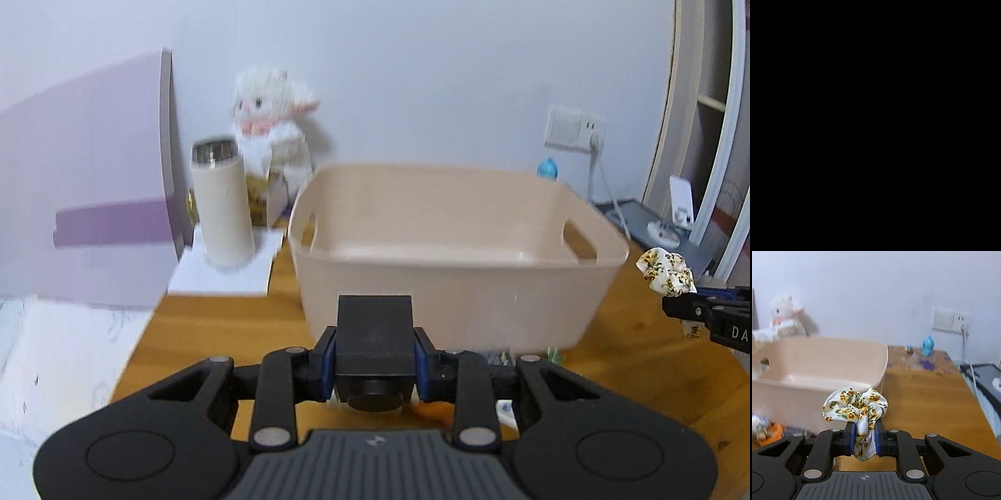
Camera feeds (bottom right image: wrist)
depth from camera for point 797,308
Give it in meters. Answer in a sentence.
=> Along the camera's viewing axis, point 797,308 is 0.562m out.
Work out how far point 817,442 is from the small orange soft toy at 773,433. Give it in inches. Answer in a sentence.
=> From point 817,442 to the small orange soft toy at 773,433 it is 9.7in.
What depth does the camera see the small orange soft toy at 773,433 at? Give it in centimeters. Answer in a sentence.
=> From the viewpoint of this photo, the small orange soft toy at 773,433 is 25.7cm away.
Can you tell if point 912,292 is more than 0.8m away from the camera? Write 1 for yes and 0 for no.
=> 0
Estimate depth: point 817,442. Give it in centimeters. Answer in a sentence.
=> The estimated depth of point 817,442 from the camera is 7.8cm.
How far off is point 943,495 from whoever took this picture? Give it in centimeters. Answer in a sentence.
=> The estimated depth of point 943,495 from the camera is 4.3cm.
